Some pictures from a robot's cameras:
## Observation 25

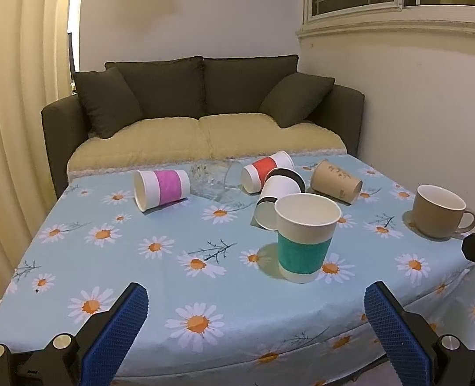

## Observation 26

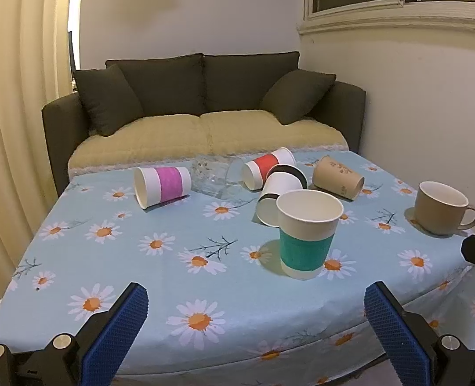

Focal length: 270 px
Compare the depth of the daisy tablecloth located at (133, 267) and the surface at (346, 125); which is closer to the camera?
daisy tablecloth located at (133, 267)
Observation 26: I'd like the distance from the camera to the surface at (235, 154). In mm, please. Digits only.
1009
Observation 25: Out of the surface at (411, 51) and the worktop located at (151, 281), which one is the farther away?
surface at (411, 51)
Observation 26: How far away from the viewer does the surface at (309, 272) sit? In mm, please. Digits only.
301
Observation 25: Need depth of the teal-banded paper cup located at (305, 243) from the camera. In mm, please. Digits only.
277
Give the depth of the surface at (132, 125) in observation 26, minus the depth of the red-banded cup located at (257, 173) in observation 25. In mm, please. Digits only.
611
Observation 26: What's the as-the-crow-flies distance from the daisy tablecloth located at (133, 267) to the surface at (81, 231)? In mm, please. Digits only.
149
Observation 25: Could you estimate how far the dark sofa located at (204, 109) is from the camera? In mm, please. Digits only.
1442
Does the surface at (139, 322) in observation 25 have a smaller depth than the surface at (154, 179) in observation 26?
yes
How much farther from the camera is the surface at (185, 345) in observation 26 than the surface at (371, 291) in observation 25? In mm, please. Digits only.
137
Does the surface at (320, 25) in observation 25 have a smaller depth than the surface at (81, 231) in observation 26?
no
